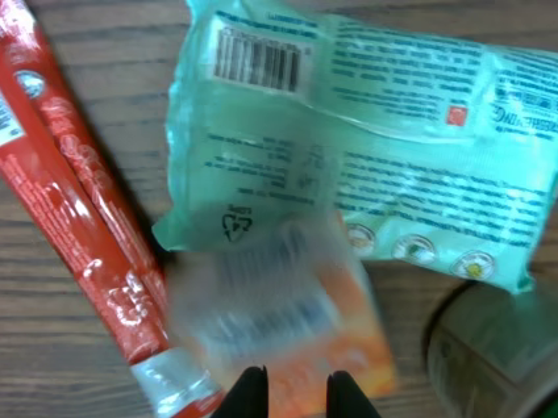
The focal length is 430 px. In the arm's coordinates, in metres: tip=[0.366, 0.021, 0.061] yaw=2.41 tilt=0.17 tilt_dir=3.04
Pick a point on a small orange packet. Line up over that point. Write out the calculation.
Small orange packet: at (286, 264)
Spot straight below the gripper: (291, 341)
Gap right in the picture ~ 0.001 m
Gap up in the picture ~ 0.017 m
Picture right, in the arm's axes = (cos(yaw), sin(yaw)) = (cos(2.41), sin(2.41)) = (-0.744, 0.668)
Picture up, in the arm's axes = (-sin(yaw), cos(yaw)) = (-0.668, -0.744)
Move = gap right * picture right + gap up * picture up = 0.001 * (-0.744, 0.668) + 0.017 * (-0.668, -0.744) = (-0.012, -0.012) m
Target = tip + move = (0.366, 0.021) + (-0.012, -0.012) = (0.354, 0.009) m
Length of the move = sqrt((-0.012)**2 + (-0.012)**2) = 0.017 m
Lined up to begin with (within 0.02 m)? 0.017 < 0.02, so yes
